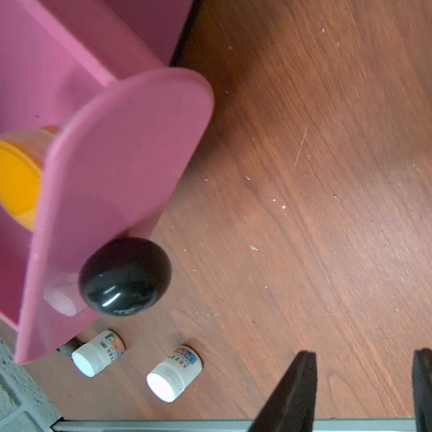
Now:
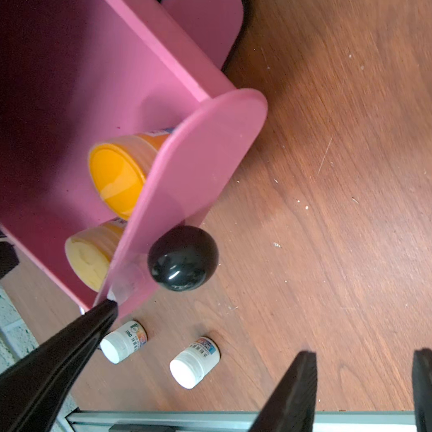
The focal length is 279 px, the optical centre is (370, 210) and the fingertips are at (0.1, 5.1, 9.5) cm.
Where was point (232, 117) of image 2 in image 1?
[157, 105]
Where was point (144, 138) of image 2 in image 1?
[53, 133]
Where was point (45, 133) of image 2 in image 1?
out of view
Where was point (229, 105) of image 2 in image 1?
[148, 89]
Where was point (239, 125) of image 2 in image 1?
[173, 114]
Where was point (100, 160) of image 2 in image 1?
out of view
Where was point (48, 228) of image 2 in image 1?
out of view
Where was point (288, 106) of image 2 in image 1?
[256, 91]
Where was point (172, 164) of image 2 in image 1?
[75, 167]
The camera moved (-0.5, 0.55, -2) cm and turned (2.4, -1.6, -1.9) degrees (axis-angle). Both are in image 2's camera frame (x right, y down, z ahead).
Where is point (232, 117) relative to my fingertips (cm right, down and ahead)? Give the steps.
Match in image 1: (157, 105)
Lens distortion: small
With the camera's turn undone = (157, 105) rotated by (-2.4, 1.6, 1.9) degrees = (175, 114)
Shift in x = 175 - 232 = -57 px
Pixels from centre = 175 - 370 = -195 px
Depth = (focal length * move right - pixels from centre * move ahead) / shift = (279 * (-0.5) - (-195) * (-2)) / (-57) = (-139.5 - 390) / (-57) = -529.5 / (-57) = 9.3 cm
Right of the camera ~ -4.6 cm
Down from the camera ~ -2.9 cm
From the fingertips = (right, down, depth) - fingertips = (-4.6, -2.9, 9.3) - (0.1, 5.1, 9.5) = (-4.7, -8.0, -0.2) cm
Between the fingers? no
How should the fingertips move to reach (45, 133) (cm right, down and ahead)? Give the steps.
Match in image 1: out of view, so can't triangulate
Depth by eye ~ 17.1 cm
Right of the camera ~ -20.0 cm
Down from the camera ~ -4.4 cm
From the fingertips = (right, down, depth) - fingertips = (-20.0, -4.4, 17.1) - (0.1, 5.1, 9.5) = (-20.1, -9.5, 7.6) cm
Between the fingers? no
